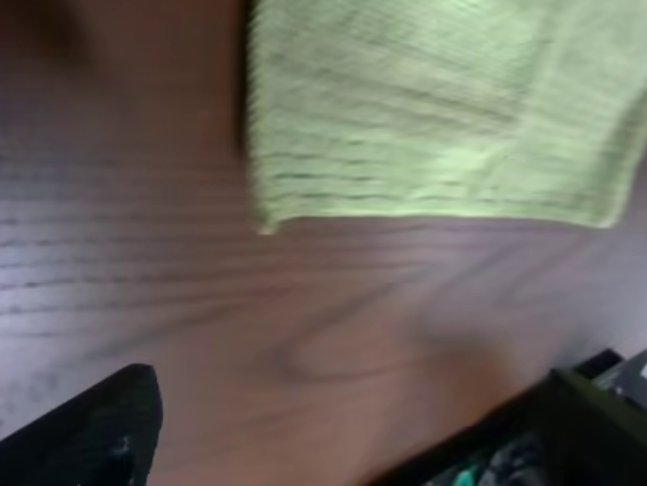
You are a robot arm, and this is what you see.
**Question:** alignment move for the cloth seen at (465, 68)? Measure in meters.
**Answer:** Right by 0.051 m, up by 0.039 m

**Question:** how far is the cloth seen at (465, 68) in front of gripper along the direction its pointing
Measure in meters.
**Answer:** 0.141 m

